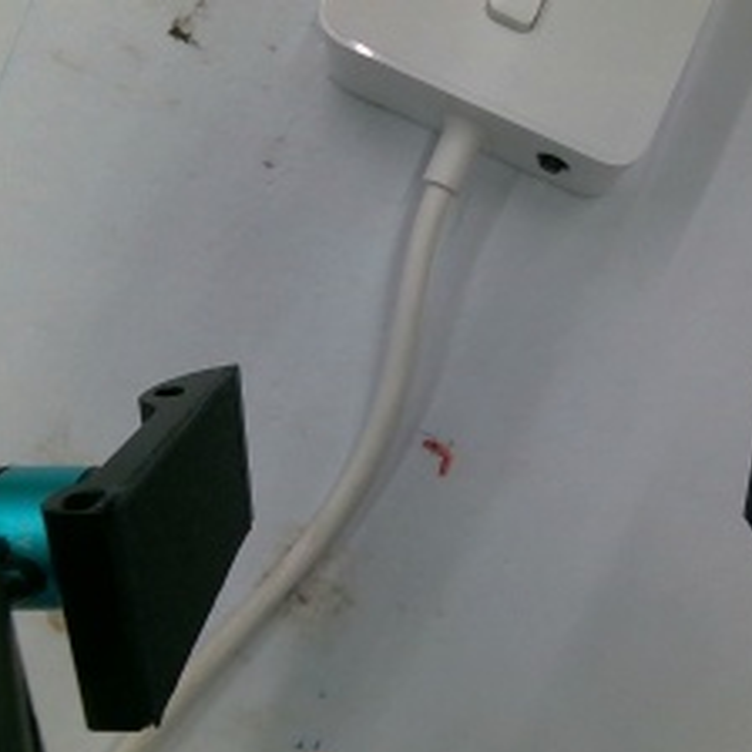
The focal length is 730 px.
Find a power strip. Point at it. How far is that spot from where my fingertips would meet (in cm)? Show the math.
Where the fingertips would meet: pixel (499, 451), depth ≈ 11.4 cm
Power strip: pixel (558, 72), depth ≈ 17.3 cm
Forward = object depth - fingertip depth = 17.3 - 11.4 = 5.9 cm
Right of the fingertips ≈ 1.9 cm
Down from the fingertips ≈ -8.6 cm
Total distance = √(forward² + right² + down²) = √(5.9² + 1.9² + (-8.6)²) = 10.6 cm
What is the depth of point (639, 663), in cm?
21.0
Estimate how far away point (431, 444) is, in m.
0.205
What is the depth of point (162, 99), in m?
0.200
